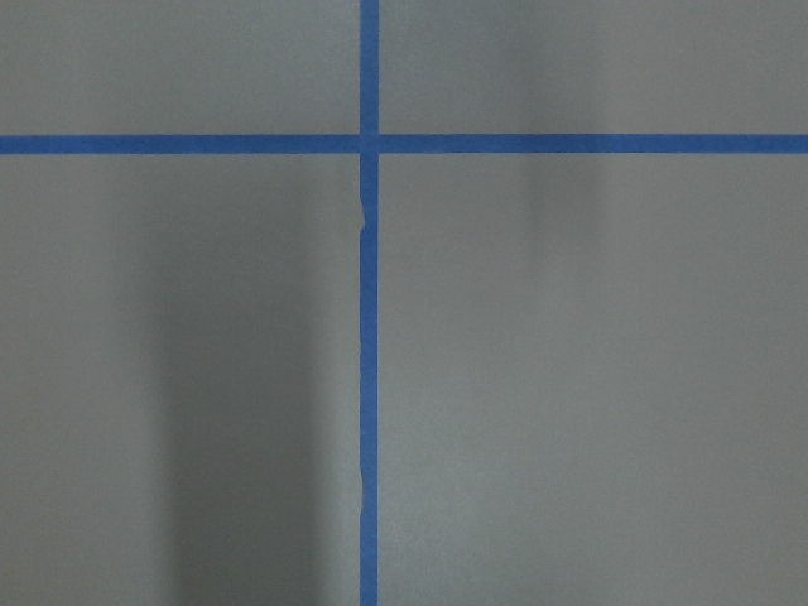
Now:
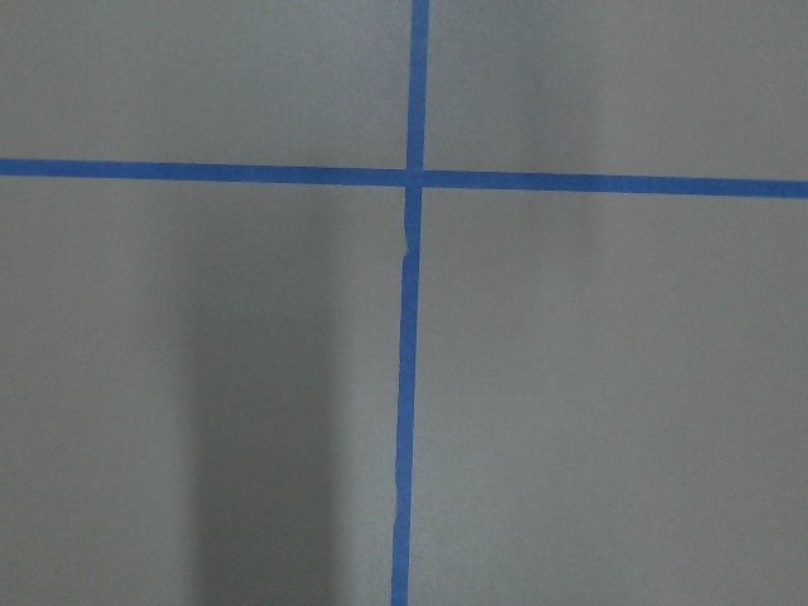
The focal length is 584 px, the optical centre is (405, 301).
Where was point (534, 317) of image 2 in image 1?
[504, 292]
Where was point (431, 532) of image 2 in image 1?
[399, 521]
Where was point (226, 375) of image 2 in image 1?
[175, 363]
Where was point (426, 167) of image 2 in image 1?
[382, 131]
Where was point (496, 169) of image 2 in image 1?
[459, 131]
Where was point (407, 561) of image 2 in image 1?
[375, 552]
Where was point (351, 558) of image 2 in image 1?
[317, 551]
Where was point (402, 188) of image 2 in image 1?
[355, 155]
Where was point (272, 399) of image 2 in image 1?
[225, 387]
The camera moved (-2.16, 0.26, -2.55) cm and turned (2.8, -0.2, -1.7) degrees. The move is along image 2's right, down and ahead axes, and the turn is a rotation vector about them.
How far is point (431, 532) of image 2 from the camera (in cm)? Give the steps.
Same point in image 1: (399, 521)
Lens distortion: small
With the camera's turn undone = (399, 521) rotated by (-2.8, 0.2, 1.7) degrees = (394, 554)
Parallax in x = 394 - 431 = -37 px
Pixels from centre = 394 - 405 = -11 px
Depth = (focal length * move right - pixels from centre * move ahead) / parallax = (584 * (-2.16) - (-11) * (-2.55)) / (-37) = (-1261.44 - 28.05) / (-37) = -1289.49 / (-37) = 34.9 cm
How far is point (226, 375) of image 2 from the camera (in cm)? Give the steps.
Same point in image 1: (175, 363)
Lens distortion: small
With the camera's turn undone = (175, 363) rotated by (-2.8, 0.2, 1.7) degrees = (174, 385)
Parallax in x = 174 - 226 = -52 px
Pixels from centre = 174 - 405 = -231 px
Depth = (focal length * move right - pixels from centre * move ahead) / parallax = (584 * (-2.16) - (-231) * (-2.55)) / (-52) = (-1261.44 - 589.05) / (-52) = -1850.49 / (-52) = 35.6 cm
